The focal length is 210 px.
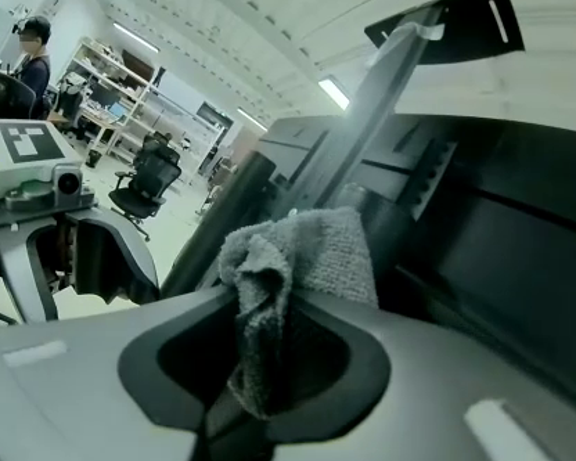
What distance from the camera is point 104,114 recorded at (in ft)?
8.697

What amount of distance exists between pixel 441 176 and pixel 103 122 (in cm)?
459.5

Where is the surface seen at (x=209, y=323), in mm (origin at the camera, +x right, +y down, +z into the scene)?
(-30, 38, 80)

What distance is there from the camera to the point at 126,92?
9.766 ft

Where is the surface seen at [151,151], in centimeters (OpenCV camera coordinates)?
(-172.7, -94.0, 216.2)

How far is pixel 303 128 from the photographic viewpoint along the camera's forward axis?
530mm

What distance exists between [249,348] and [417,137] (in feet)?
1.056

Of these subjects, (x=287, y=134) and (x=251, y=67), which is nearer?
(x=287, y=134)

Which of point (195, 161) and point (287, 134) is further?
point (195, 161)

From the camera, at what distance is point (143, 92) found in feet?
10.631

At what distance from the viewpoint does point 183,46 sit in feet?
9.657

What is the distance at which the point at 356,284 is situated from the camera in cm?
10.6

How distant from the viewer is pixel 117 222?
0.489ft

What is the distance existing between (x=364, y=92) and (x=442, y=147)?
108 millimetres

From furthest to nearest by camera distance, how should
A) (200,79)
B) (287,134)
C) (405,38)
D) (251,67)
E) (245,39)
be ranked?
1. (200,79)
2. (251,67)
3. (245,39)
4. (287,134)
5. (405,38)

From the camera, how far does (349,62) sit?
1616 millimetres

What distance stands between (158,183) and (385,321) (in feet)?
9.205

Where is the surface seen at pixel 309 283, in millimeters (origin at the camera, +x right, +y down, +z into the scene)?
(11, 26, 105)

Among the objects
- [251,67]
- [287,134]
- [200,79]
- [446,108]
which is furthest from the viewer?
[200,79]

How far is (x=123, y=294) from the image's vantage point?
0.487 feet

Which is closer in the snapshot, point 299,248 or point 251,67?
point 299,248

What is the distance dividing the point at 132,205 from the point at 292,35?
8.380ft

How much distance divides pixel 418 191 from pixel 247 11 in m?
2.466
